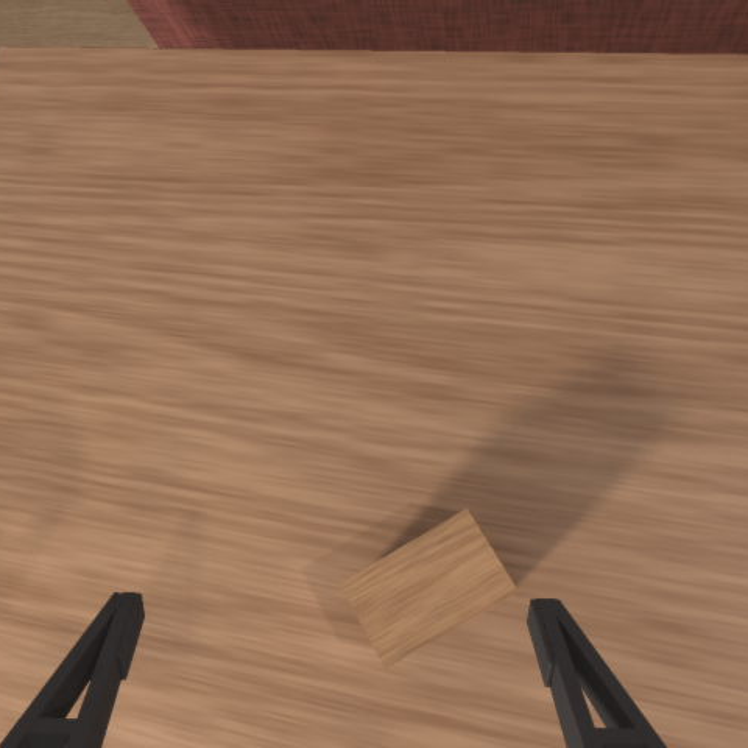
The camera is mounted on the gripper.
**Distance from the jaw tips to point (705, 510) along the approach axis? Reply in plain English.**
The forward distance from the fingertips along the approach axis to point (705, 510) is 9.4 inches.

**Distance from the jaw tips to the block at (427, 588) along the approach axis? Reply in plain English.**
The forward distance from the fingertips along the approach axis to the block at (427, 588) is 7.4 inches.

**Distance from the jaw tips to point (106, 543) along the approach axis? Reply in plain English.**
The forward distance from the fingertips along the approach axis to point (106, 543) is 11.0 inches.

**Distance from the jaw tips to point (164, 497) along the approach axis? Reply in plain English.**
The forward distance from the fingertips along the approach axis to point (164, 497) is 11.5 inches.

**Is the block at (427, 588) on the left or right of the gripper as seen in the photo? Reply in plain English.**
In this image, the block at (427, 588) sits on the gripper's right.

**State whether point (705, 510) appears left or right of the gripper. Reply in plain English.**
To grasp point (705, 510), the jaws have to slide right.

